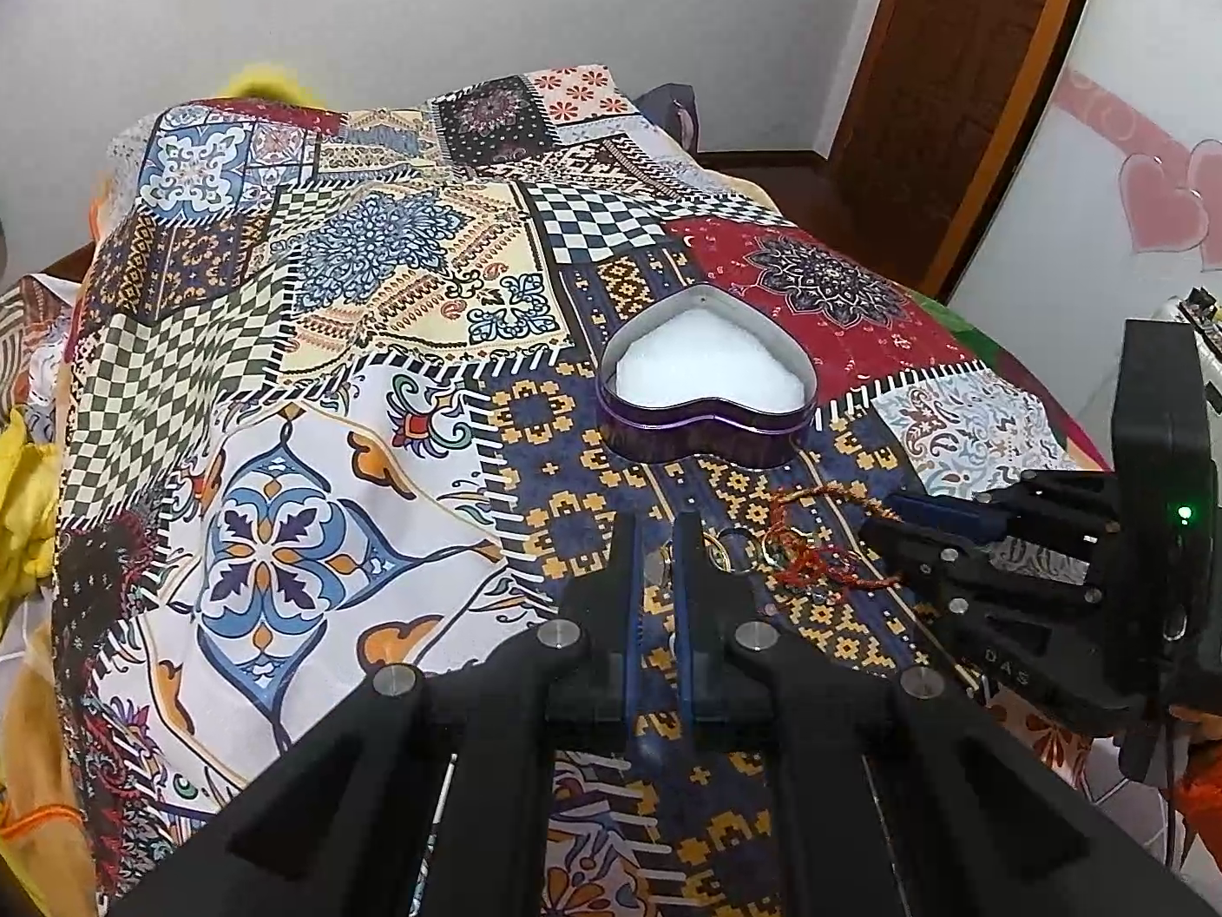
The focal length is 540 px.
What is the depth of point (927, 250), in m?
1.706
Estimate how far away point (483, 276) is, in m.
0.307
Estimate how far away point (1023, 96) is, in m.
0.793
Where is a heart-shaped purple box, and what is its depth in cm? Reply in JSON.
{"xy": [719, 426], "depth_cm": 22.9}
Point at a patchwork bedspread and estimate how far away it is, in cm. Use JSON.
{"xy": [338, 458], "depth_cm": 18.9}
